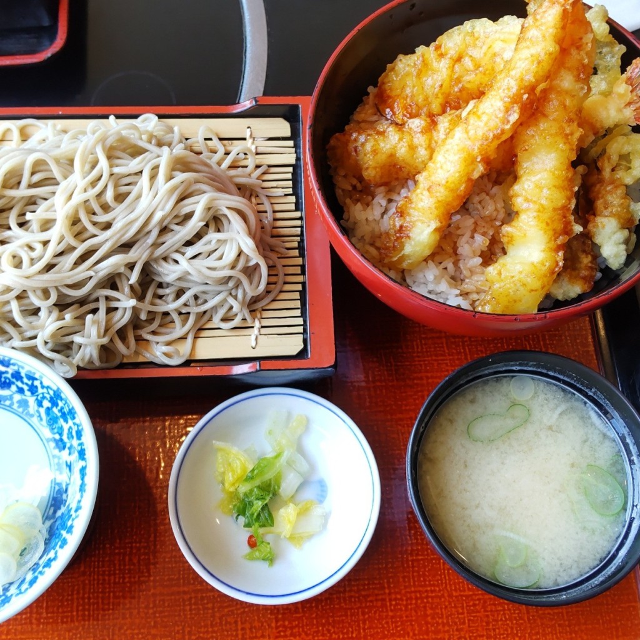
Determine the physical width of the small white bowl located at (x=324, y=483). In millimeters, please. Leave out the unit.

95

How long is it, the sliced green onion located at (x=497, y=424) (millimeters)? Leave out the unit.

28

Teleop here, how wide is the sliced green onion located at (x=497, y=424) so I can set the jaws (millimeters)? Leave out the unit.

10

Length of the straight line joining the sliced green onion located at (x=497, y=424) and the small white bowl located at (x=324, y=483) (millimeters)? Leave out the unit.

82

